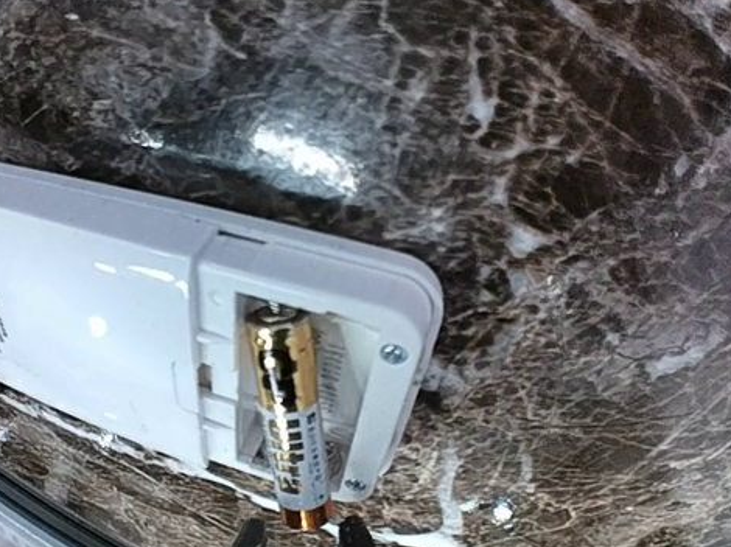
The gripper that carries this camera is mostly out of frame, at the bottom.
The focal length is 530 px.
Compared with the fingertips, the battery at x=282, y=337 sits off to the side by 0.3 centimeters to the left.
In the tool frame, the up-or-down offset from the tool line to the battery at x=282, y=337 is 4.4 centimeters up.
